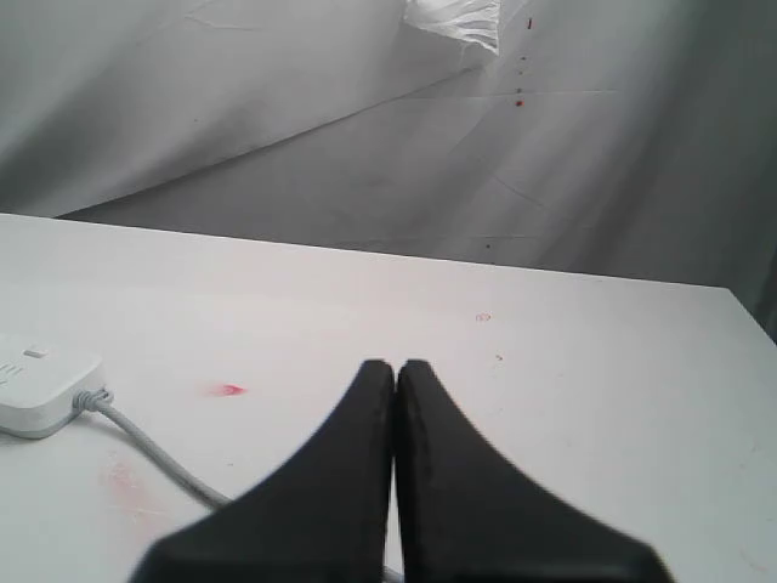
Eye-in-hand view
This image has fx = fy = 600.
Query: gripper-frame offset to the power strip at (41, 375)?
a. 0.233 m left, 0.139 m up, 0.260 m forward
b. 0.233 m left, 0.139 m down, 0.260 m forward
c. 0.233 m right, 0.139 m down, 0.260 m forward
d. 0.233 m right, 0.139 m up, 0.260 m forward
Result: b
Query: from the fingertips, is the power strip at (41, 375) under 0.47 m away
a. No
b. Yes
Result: b
